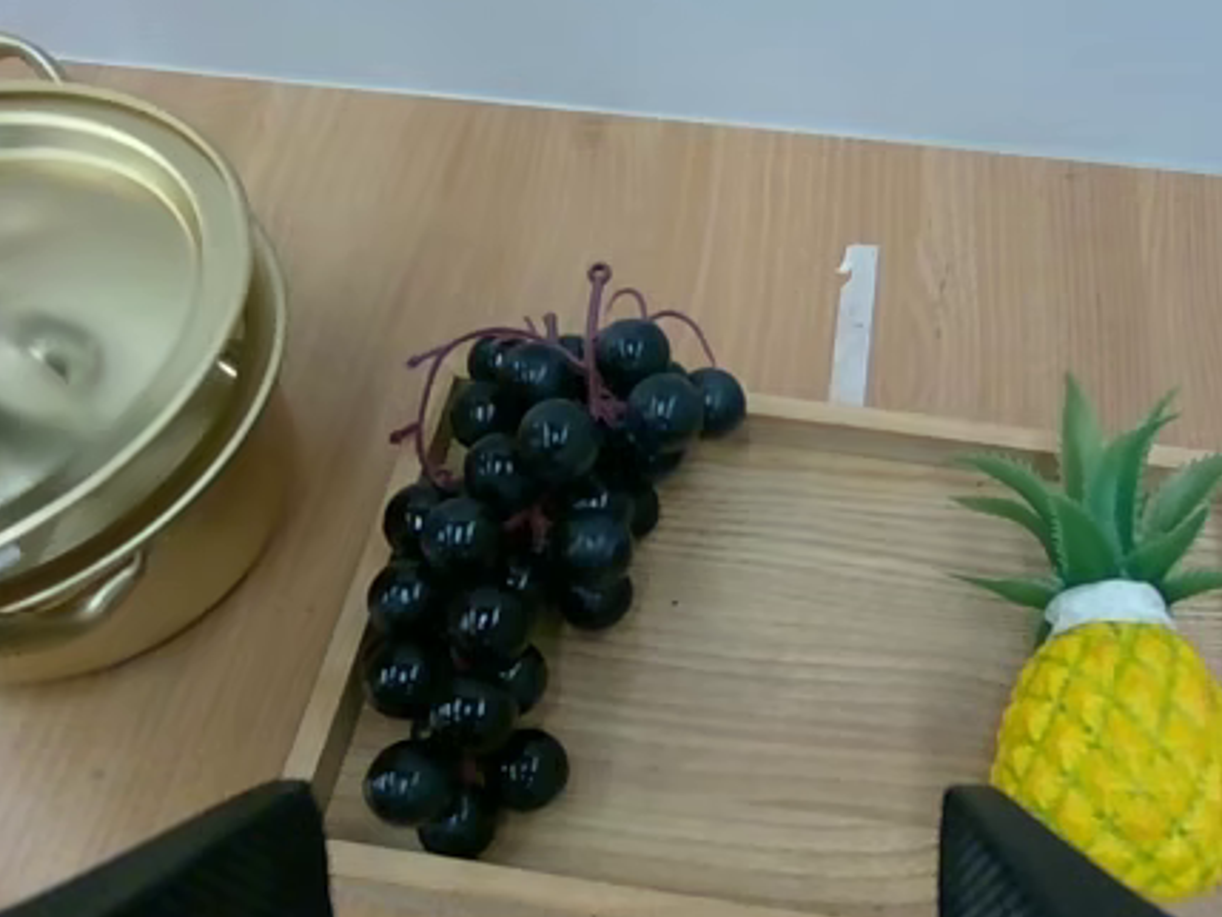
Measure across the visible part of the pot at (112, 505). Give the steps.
True size ≈ 17.1 cm
Opposite edges: (62, 78), (62, 676)
Apparent size = 676 - 78 = 598 px
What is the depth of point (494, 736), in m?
0.26
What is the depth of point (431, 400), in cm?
34.0
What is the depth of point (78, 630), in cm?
26.1
